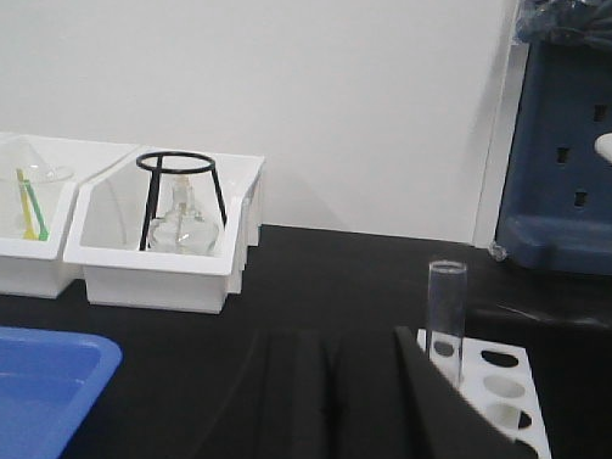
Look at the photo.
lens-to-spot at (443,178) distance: 31.0 inches
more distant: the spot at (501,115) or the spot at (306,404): The spot at (501,115)
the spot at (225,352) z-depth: 20.6 inches
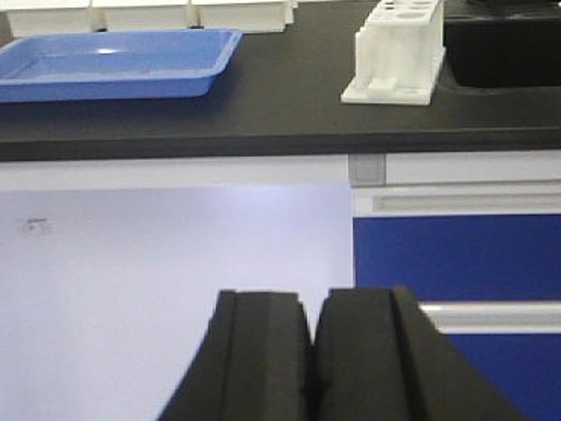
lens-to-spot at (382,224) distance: 31.5 inches
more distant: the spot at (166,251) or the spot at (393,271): The spot at (166,251)
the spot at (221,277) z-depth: 49.6 inches
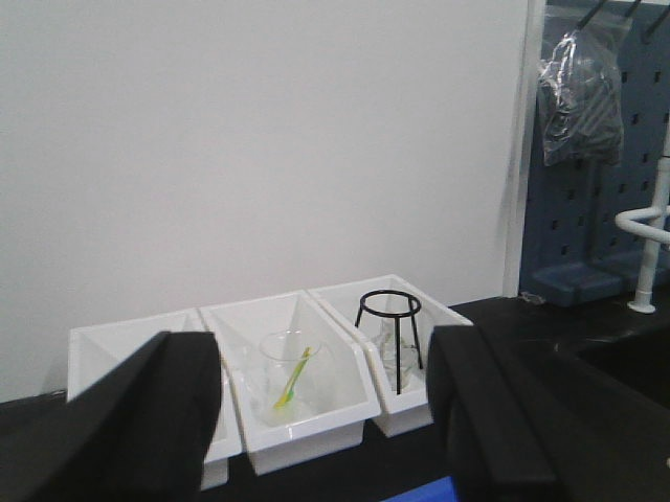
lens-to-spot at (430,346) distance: 4.4 inches
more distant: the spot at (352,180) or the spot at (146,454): The spot at (352,180)
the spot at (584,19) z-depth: 33.7 inches
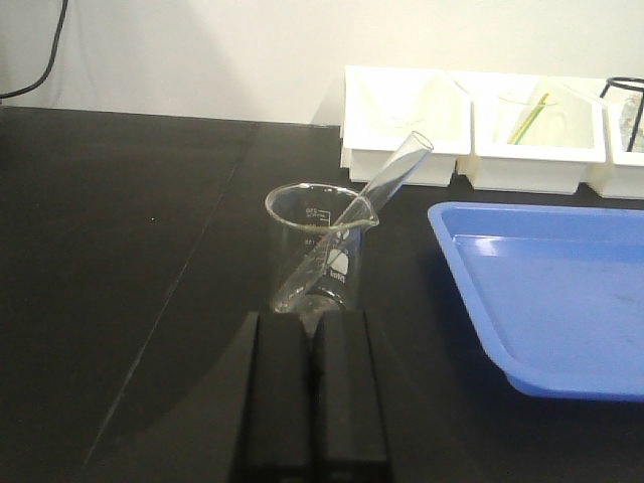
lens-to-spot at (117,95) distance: 34.2 inches
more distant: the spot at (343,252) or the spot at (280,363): The spot at (343,252)
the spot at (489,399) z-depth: 12.6 inches
